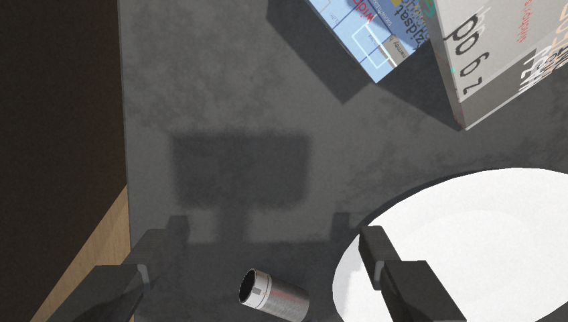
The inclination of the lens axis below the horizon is 58°.
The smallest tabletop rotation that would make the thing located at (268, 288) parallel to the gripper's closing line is 35°.
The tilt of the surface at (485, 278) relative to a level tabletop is 0°.
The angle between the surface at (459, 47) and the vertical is 56°.
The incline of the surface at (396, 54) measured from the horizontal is 0°.
